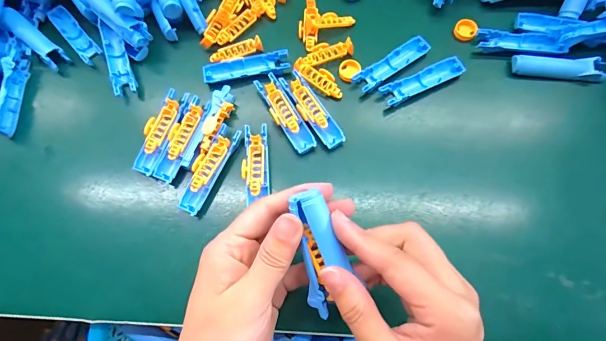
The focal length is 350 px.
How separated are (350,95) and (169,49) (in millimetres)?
178

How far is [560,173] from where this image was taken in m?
0.318

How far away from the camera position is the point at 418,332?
17.3cm

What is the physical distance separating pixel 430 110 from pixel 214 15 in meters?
0.220

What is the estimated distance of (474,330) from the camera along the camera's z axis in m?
0.164

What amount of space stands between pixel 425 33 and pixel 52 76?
1.182 feet

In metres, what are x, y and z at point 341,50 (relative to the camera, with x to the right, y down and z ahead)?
(0.035, -0.107, 0.313)

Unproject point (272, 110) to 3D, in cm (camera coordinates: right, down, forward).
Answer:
(-2.6, -5.0, 29.3)

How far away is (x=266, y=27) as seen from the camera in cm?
34.2

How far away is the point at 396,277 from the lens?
0.176 meters

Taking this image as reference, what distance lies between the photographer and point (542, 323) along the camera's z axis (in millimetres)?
245

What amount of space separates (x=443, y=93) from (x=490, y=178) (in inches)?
3.48

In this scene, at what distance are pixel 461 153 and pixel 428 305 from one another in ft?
0.651

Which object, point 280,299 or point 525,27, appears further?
point 525,27

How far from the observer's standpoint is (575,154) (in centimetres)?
31.6

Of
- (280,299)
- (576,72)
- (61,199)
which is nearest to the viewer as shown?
(280,299)

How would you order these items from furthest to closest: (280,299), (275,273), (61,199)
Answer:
(61,199) → (280,299) → (275,273)

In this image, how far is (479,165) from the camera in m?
0.324

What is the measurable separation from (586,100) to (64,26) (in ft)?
1.618

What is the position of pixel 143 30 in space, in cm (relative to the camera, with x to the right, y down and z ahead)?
(-14.1, -12.4, 31.1)

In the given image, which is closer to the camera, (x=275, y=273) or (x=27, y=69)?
(x=275, y=273)

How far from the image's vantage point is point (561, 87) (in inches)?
12.44

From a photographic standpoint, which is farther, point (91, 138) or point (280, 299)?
point (91, 138)
